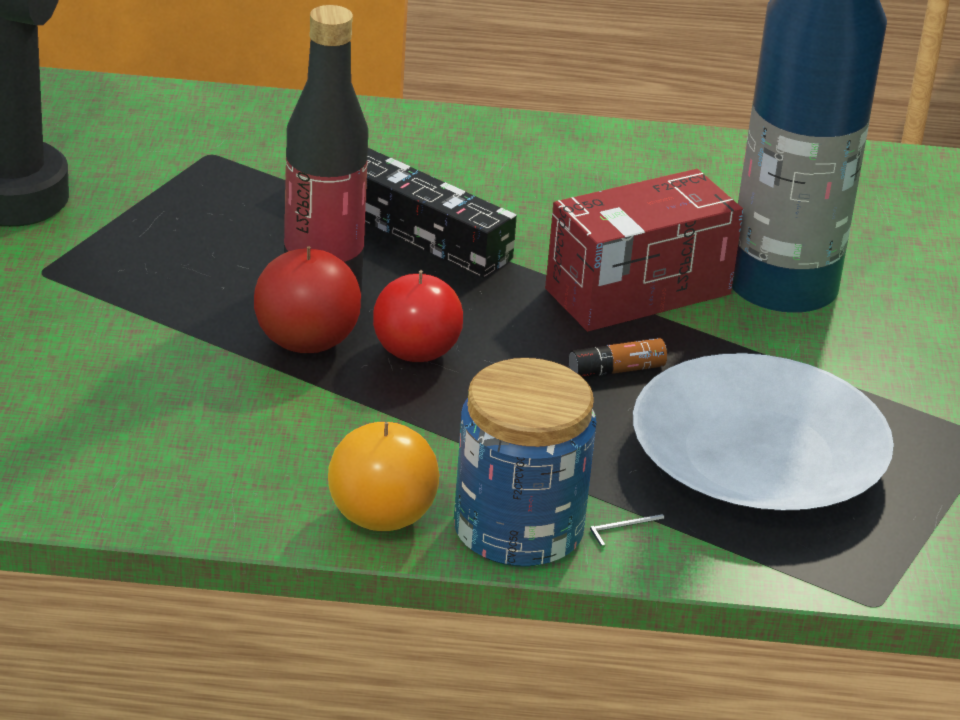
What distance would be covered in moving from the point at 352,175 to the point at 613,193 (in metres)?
0.206

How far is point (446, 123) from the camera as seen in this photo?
6.726ft

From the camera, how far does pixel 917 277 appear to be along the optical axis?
6.219 ft

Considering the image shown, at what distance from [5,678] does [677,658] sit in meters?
0.717

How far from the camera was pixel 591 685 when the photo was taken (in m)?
2.550

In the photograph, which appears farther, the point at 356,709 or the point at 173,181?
the point at 356,709

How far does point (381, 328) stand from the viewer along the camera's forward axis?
173.0cm

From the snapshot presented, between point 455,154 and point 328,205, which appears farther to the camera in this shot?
point 455,154

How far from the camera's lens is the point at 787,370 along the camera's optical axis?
174.0 centimetres

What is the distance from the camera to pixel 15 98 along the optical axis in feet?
5.987

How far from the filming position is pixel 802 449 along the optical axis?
1.690m

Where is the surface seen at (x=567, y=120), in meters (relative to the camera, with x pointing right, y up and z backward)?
(0.076, 0.207, -2.068)

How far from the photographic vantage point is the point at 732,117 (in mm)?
3599

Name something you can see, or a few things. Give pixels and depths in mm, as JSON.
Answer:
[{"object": "hex key", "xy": [621, 524], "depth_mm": 1610}, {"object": "battery", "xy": [618, 358], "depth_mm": 1746}]

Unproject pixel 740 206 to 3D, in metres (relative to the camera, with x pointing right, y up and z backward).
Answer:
(0.197, 0.116, -1.812)

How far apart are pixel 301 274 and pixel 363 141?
0.361 ft

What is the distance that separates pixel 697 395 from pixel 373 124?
1.515 ft

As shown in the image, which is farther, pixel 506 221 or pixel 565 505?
pixel 506 221
